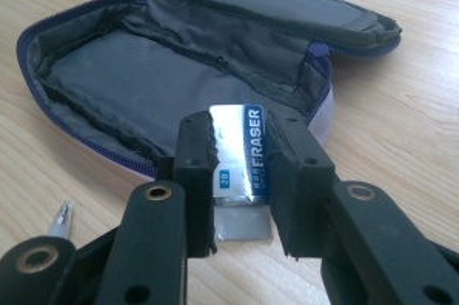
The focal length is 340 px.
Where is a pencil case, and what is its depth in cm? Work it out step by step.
Position in the image: (225, 37)
Endpoints: (33, 94), (396, 24)
Size in the image = √((396 - 33)² + (94 - 24)²) = 370 px
True size ≈ 26.4 cm
Distance from the camera = focal length × true size / size in the image = 340 × 26.4 / 370 = 24.3 cm
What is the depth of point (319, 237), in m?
0.075
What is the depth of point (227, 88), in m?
0.242
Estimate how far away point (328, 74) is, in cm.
19.7
